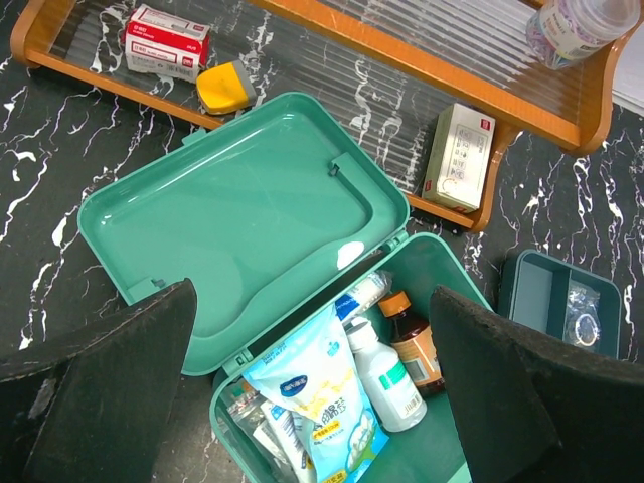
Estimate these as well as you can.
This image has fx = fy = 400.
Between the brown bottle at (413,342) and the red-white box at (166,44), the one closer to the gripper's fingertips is the brown bottle.
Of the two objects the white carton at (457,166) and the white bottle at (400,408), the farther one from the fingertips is the white carton.
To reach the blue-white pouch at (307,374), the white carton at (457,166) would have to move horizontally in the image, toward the left.
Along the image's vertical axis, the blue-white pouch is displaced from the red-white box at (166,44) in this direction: down.
